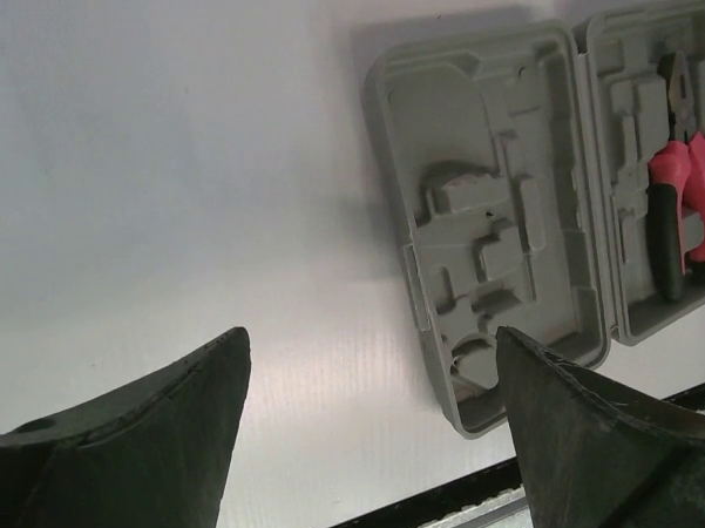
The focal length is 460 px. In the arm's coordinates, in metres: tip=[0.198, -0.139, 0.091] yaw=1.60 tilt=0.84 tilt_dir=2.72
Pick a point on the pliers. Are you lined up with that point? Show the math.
Pliers: at (678, 169)
Where the gripper would land if it went straight down: (302, 300)
Offset right in the picture ≈ 0.244 m
Offset up in the picture ≈ 0.068 m
Picture right, in the arm's axes = (cos(yaw), sin(yaw)) = (cos(1.60), sin(1.60)) = (-0.029, 1.000)
Picture up, in the arm's axes = (-sin(yaw), cos(yaw)) = (-1.000, -0.029)
Move = offset right × picture right + offset up × picture up = 0.244 × (-0.029, 1.000) + 0.068 × (-1.000, -0.029) = (-0.075, 0.242) m
Goal = tip + move = (0.198, -0.139) + (-0.075, 0.242) = (0.123, 0.103) m
Length of the move = √((-0.075)² + 0.242²) = 0.253 m
Lined up (within 0.02 m)? 0.253 ≥ 0.02, so no
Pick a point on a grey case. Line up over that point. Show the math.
Grey case: at (517, 135)
Where the gripper would land if it went straight down: (302, 300)
Offset right in the picture ≈ 0.123 m
Offset up in the picture ≈ 0.083 m
Picture right, in the arm's axes = (cos(yaw), sin(yaw)) = (cos(1.60), sin(1.60)) = (-0.029, 1.000)
Picture up, in the arm's axes = (-sin(yaw), cos(yaw)) = (-1.000, -0.029)
Move = offset right × picture right + offset up × picture up = 0.123 × (-0.029, 1.000) + 0.083 × (-1.000, -0.029) = (-0.087, 0.121) m
Goal = tip + move = (0.198, -0.139) + (-0.087, 0.121) = (0.111, -0.018) m
Length of the move = √((-0.087)² + 0.121²) = 0.149 m
Already lined up (within 0.02 m)? 0.149 ≥ 0.02, so no
